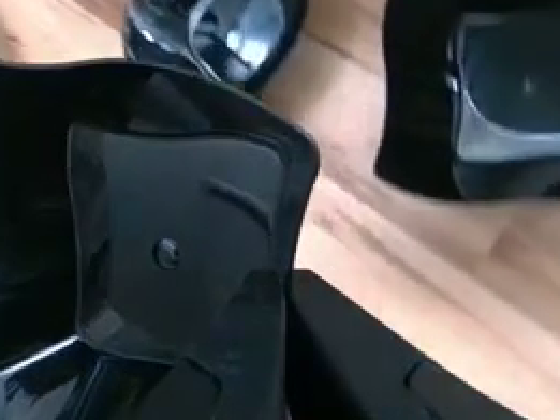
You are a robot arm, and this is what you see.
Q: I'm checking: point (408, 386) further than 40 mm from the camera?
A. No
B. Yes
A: B.
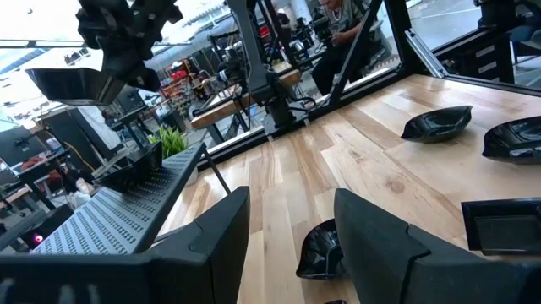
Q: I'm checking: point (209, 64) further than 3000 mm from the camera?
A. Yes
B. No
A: A.
